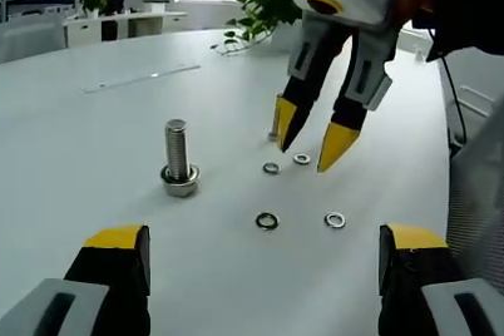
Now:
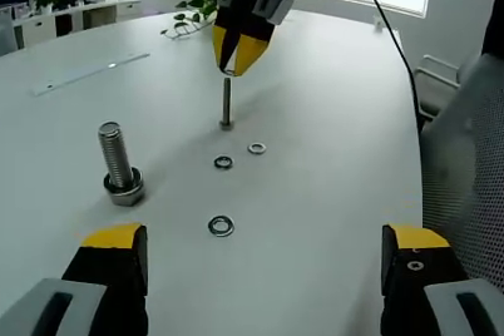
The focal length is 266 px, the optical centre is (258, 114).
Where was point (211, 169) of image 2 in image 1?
[259, 173]
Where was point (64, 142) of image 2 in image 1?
[117, 136]
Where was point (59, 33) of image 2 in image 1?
[104, 38]
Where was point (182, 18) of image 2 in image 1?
[232, 35]
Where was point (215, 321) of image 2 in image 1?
[254, 304]
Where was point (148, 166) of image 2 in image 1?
[201, 164]
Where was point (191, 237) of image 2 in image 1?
[237, 230]
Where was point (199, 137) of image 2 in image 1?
[249, 144]
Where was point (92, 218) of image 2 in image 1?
[143, 208]
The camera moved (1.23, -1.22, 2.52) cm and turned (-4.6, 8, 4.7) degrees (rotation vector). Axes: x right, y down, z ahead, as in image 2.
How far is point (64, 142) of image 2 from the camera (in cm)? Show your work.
Same point in image 1: (117, 136)
Lens distortion: too large to triangulate
Depth by eye ≈ 25.3 cm
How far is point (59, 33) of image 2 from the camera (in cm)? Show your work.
Same point in image 1: (104, 38)
Lens distortion: too large to triangulate
Depth by eye ≈ 271.0 cm
